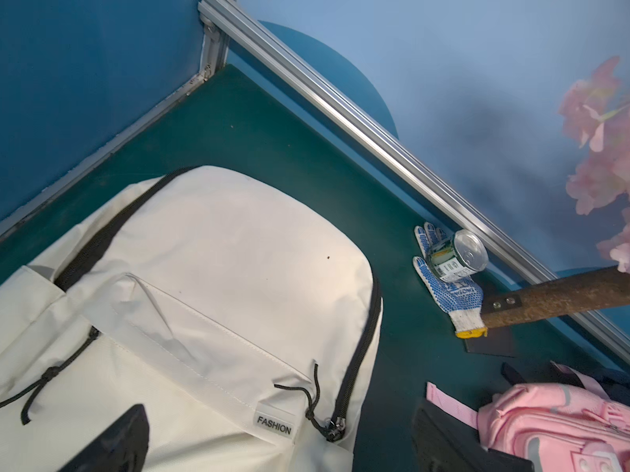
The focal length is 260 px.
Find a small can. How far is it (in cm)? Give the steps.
Location: (457, 258)
Opposite edges: (432, 272), (482, 243)
Apparent span = √((482 - 432)² + (272 - 243)²) = 58 px
Real span ≈ 9.4 cm
Distance = focal length · real span / apparent span = 260 · 9.4 / 58 = 42.1 cm
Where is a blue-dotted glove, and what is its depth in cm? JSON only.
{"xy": [457, 297], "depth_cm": 46.7}
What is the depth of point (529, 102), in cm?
36.8
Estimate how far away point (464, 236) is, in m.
0.454
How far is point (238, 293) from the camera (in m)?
0.309
